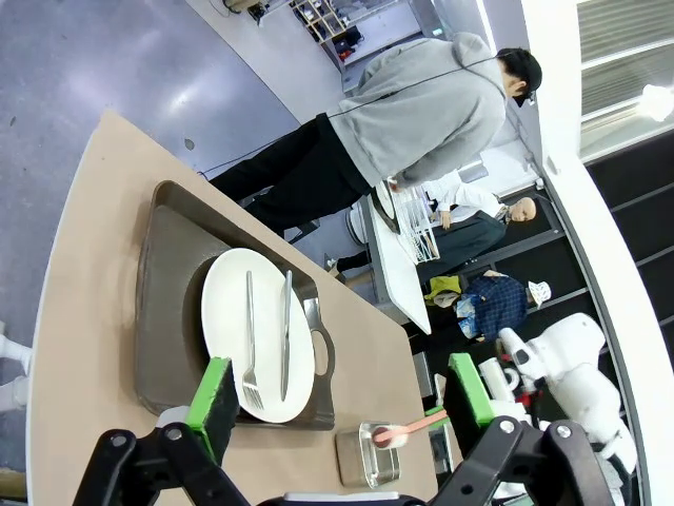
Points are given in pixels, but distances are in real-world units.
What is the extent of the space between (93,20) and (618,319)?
482.6cm

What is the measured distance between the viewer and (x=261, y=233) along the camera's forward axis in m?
0.655

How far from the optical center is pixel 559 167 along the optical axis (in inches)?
150.00

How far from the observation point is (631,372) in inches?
117.70

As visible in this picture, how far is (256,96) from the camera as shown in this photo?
2.634 m

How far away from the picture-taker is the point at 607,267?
336.2cm

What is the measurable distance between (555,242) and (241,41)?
3.719 metres

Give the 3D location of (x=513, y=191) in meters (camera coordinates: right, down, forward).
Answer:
(2.015, -0.765, 4.001)

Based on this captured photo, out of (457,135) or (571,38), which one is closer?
(457,135)

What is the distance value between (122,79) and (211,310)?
1519 millimetres

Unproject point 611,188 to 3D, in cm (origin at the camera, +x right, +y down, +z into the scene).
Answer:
(312.2, -79.9, 351.0)

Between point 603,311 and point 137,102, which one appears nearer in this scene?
point 137,102

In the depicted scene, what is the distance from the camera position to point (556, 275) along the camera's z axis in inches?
146.36

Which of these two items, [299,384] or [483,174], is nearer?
[299,384]

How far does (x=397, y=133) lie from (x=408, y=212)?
1.089 m

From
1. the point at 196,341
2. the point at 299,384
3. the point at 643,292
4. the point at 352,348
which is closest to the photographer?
the point at 196,341

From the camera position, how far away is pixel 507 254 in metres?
3.999

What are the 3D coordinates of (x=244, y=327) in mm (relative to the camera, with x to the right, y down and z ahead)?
(-125, 94, 508)

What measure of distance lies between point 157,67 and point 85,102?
61.4 centimetres

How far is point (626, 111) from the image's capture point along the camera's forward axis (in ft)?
10.760

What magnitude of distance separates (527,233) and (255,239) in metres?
4.051

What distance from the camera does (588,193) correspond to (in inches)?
142.38

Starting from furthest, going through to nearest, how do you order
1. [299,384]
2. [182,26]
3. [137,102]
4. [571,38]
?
[571,38]
[182,26]
[137,102]
[299,384]
